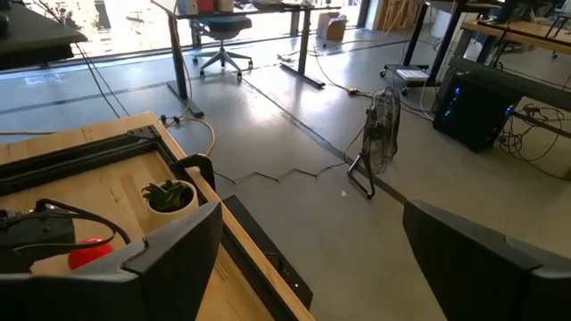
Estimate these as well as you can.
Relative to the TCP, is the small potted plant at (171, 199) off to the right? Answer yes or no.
no
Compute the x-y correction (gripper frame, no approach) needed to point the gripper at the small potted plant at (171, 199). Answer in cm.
The in-plane displacement from the gripper axis to the small potted plant at (171, 199) amounts to 19.5 cm left and 15.6 cm down.
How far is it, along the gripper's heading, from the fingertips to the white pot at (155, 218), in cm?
Projected onto the approach axis, the distance from the fingertips to the white pot at (155, 218) comes to 28.0 cm.
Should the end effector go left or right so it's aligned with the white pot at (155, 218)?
Measured against the claw, the white pot at (155, 218) lies left.
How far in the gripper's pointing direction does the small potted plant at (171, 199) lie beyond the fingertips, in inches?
The along-axis distance from the fingertips to the small potted plant at (171, 199) works out to 11.7 in.
